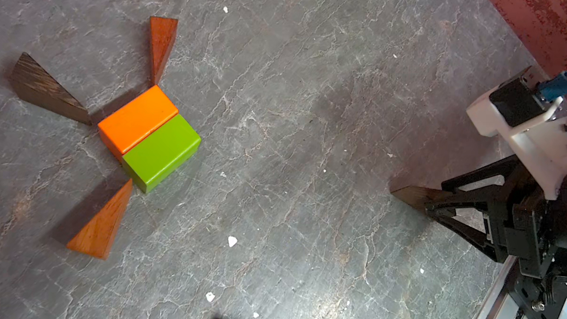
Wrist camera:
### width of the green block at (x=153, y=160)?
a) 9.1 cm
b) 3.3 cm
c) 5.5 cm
b

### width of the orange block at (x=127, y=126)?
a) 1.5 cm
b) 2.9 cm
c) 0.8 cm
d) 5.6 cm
b

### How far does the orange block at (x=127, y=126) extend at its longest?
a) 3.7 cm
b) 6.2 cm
b

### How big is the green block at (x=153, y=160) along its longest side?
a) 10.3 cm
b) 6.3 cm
b

